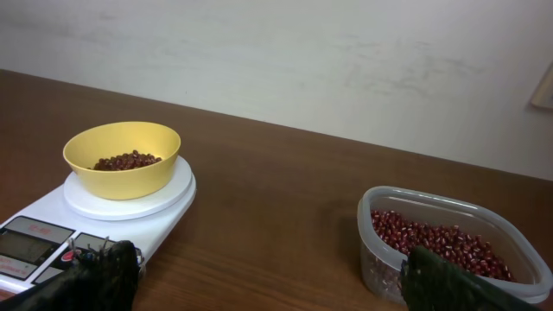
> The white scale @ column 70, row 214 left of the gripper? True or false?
true
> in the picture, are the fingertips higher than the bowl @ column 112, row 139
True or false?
false
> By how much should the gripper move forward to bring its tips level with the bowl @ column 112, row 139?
26cm
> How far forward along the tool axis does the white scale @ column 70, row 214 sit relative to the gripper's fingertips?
17cm
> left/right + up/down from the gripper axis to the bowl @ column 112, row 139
left 21cm; down 6cm
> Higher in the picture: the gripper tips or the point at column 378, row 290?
the gripper tips
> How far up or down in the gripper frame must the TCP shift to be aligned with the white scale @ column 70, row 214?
down 11cm
